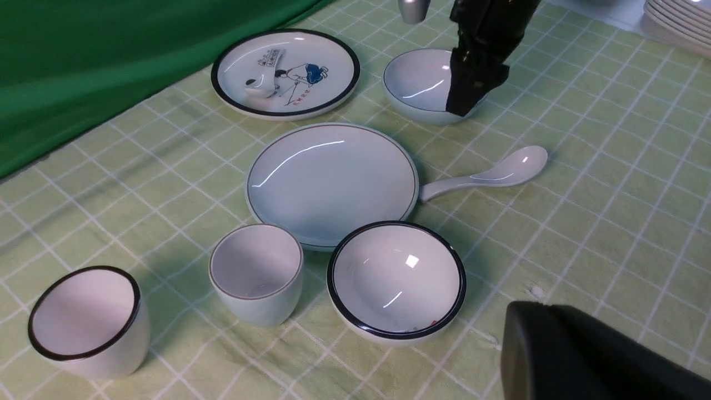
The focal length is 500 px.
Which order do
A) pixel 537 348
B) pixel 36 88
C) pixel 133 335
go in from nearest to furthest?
pixel 537 348
pixel 133 335
pixel 36 88

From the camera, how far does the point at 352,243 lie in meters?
0.430

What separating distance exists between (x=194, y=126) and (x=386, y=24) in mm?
333

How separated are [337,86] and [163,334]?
0.364 metres

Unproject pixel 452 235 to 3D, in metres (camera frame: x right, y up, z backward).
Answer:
(0.094, -0.029, -0.497)

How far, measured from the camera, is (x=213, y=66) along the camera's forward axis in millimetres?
642

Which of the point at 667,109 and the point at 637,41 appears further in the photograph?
the point at 637,41

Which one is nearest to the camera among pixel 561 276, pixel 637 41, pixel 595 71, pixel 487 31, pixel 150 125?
pixel 487 31

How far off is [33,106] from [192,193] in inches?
7.66

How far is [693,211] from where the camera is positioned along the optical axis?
1.703ft

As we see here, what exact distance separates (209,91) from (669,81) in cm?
60.0

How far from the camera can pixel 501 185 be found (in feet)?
1.754

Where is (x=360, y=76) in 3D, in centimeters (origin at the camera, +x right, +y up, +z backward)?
(0.4, 17.2, -66.6)

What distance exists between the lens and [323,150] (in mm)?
563

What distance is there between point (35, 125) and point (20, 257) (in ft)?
0.513

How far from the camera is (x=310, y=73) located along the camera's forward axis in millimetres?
662

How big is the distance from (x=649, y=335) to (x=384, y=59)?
0.461 meters

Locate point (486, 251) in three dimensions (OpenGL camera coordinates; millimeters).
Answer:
(125, -44, -485)

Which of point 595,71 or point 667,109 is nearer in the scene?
point 667,109

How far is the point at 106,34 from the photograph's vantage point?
1.869 feet

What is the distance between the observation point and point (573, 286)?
0.461m

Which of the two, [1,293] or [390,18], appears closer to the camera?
[1,293]

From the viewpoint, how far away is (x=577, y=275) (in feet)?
1.535
